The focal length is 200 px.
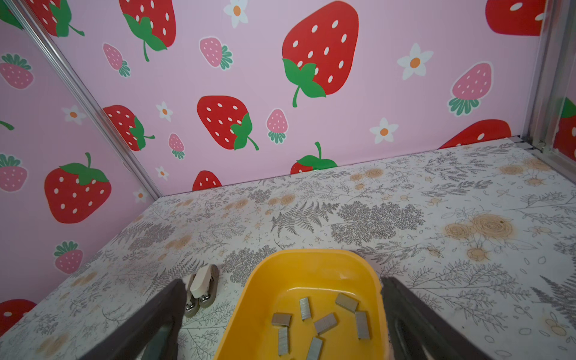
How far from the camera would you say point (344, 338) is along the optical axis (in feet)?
0.772

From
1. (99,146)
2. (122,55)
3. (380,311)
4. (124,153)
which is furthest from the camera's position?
(124,153)

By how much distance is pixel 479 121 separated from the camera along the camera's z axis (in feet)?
1.458

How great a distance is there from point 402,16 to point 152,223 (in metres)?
0.855

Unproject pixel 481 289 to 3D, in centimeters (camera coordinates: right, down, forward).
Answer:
(22.4, 12.3, 22.9)

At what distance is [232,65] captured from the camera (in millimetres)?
540

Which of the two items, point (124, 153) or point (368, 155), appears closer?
point (368, 155)

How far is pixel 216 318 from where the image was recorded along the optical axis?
318mm

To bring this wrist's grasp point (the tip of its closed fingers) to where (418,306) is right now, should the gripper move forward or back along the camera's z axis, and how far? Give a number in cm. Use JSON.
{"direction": "back", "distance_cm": 2.2}

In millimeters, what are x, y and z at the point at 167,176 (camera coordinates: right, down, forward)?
(-488, 7, 840)

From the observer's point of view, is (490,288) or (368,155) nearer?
(490,288)

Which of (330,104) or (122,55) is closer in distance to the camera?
(330,104)

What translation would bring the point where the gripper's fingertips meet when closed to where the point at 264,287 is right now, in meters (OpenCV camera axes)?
(-0.027, 0.099, 0.191)

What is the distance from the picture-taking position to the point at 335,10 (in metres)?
0.421

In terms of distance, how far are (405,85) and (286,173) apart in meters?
0.384

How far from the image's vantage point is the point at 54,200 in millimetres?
623

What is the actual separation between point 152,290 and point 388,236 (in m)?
0.469

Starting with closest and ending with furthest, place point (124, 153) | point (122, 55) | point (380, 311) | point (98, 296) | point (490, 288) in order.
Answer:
point (380, 311)
point (490, 288)
point (98, 296)
point (122, 55)
point (124, 153)

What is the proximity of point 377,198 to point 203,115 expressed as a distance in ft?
1.808

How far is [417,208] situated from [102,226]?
96.4 centimetres

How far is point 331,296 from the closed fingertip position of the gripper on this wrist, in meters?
0.225

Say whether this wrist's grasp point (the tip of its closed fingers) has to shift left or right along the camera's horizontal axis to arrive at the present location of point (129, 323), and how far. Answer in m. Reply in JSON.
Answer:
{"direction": "left", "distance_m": 0.050}

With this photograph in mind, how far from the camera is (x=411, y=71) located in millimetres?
435

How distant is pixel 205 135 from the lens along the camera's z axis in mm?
685

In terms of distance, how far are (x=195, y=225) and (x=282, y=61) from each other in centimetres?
47.3

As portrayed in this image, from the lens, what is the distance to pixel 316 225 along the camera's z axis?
0.403m

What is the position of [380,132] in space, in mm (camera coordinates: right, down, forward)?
(244, -101, 514)
